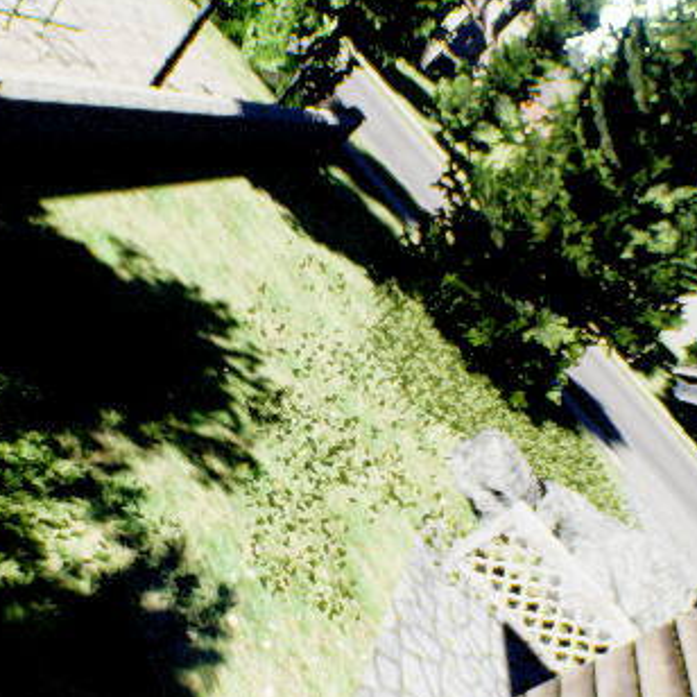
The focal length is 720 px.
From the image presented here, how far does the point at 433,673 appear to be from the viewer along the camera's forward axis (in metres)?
6.83

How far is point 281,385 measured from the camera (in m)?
8.40

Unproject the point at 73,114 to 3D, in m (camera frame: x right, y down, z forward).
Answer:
(-2.84, -2.34, 7.67)

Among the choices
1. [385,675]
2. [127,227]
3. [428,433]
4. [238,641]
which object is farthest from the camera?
[428,433]

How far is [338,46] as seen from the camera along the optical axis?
51.4 ft

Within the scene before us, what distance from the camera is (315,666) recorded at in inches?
222

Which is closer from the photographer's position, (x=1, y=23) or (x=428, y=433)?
(x=1, y=23)

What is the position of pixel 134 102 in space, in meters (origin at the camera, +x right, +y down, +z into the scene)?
(-2.47, -2.73, 8.60)

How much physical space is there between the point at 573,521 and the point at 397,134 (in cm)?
1991

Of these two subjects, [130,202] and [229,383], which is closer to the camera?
[229,383]

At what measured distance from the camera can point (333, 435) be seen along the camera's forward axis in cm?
862

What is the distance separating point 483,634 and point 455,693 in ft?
4.25

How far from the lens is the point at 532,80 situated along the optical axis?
32.5m

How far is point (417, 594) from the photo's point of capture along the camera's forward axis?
761cm

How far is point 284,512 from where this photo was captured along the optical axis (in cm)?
679

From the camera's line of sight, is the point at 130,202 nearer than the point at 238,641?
No

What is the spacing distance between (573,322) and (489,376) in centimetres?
202

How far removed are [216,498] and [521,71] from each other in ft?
98.1

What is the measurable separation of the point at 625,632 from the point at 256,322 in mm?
5765

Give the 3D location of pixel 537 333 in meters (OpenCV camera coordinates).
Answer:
(3.34, -0.16, 13.46)

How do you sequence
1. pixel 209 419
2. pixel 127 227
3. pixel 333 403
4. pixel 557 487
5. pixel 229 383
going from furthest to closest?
pixel 557 487 → pixel 333 403 → pixel 127 227 → pixel 229 383 → pixel 209 419

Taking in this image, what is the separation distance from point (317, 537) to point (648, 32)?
35.7ft

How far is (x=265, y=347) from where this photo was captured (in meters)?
8.84
